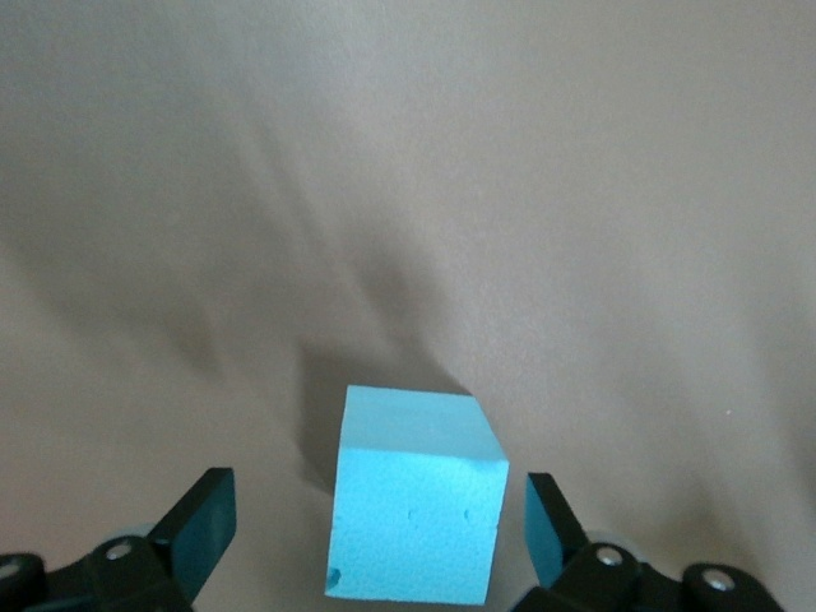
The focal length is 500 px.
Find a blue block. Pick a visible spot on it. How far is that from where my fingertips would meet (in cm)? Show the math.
Where the fingertips would meet: at (381, 498), depth: about 16.4 cm
Blue block: at (423, 466), depth: about 16.0 cm
Ahead = object depth - fingertip depth = 16.0 - 16.4 = -0.4 cm
Right of the fingertips: about 1.4 cm
Down from the fingertips: about -1.2 cm
Straight-line distance = sqrt(ahead^2 + right^2 + down^2) = sqrt((-0.4)^2 + 1.4^2 + (-1.2)^2) = 1.9 cm
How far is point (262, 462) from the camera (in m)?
0.23
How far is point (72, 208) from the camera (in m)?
0.20
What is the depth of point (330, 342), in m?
0.22
